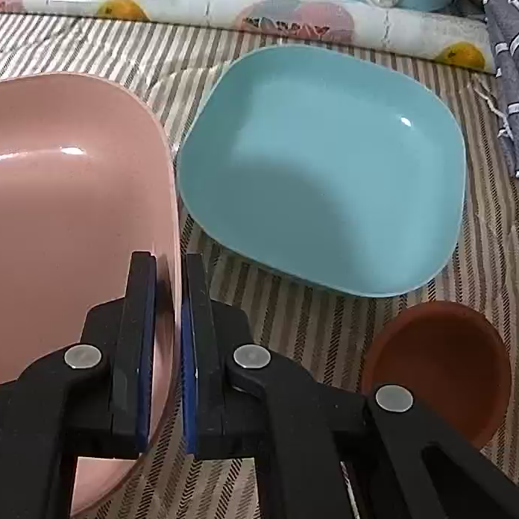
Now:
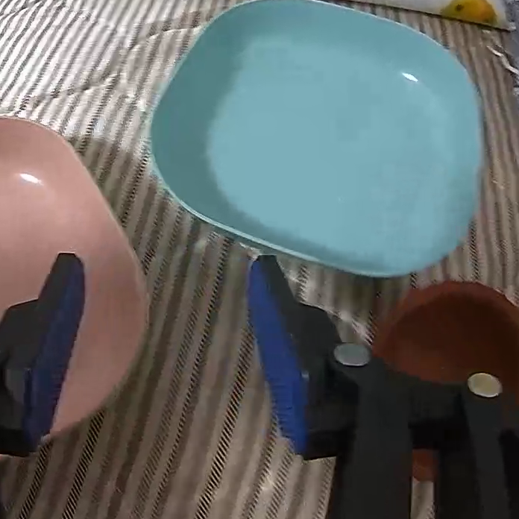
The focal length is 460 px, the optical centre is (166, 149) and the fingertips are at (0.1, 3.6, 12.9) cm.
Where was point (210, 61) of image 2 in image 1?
[229, 103]
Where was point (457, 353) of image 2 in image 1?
[442, 366]
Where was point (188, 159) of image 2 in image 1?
[209, 192]
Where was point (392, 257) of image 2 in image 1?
[385, 280]
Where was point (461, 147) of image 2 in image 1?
[448, 183]
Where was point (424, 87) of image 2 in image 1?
[416, 130]
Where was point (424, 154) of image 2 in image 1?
[415, 189]
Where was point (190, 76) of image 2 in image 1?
[212, 116]
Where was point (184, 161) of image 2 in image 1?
[206, 194]
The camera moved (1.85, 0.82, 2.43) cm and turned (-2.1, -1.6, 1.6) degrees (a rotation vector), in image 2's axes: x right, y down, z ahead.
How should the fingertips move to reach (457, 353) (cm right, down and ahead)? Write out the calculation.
In image 1: (442, 366)
Lens distortion: too large to triangulate
Depth by eye ≈ 13.5 cm
Right of the camera ≈ 10.9 cm
Down from the camera ≈ 7.7 cm
From the fingertips = (right, down, depth) - fingertips = (10.9, 7.7, 13.5) - (0.1, 3.6, 12.9) = (10.8, 4.1, 0.6) cm
Is that point where the fingertips would close? no
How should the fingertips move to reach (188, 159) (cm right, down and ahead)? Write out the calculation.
In image 1: (209, 192)
Lens distortion: small
Without the rotation = (209, 192) rotated by (2.1, 1.6, -1.6) degrees = (223, 174)
Parallax in x = 223 - 188 = 35 px
Pixels from centre = 223 - 166 = 57 px
Depth = (focal length * move right - pixels from centre * move ahead) / parallax = (460 * 1.85 - 57 * 2.43) / 35 = (851 - 138.51) / 35 = 712.49 / 35 = 20.4 cm
Right of the camera = (x - centre x) * depth / focal length = (188 - 166) * 20.4 / 460 = 1.0 cm
Down from the camera = (y - centre y) * depth / focal length = (159 - 149) * 20.4 / 460 = 0.4 cm
From the fingertips = (right, down, depth) - fingertips = (1.0, 0.4, 20.4) - (0.1, 3.6, 12.9) = (0.9, -3.2, 7.5) cm
Is that point where the fingertips would close? no
